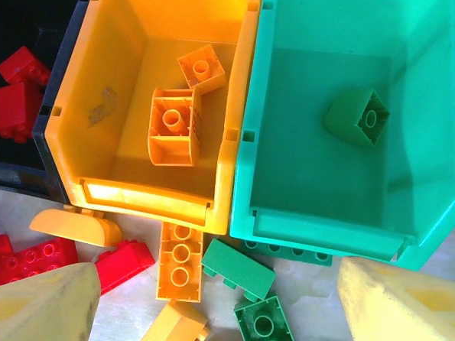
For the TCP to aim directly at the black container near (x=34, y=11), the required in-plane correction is 172 mm to the left and 81 mm up.
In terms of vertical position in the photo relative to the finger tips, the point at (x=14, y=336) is further down.
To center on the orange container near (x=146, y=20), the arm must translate left.
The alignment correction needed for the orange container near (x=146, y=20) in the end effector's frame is 60 mm to the left and 73 mm up.
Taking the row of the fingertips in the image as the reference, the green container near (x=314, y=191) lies above it.
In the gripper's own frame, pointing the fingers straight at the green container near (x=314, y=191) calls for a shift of 78 mm to the right and 49 mm down.
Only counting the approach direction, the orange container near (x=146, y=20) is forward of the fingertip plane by 218 mm.
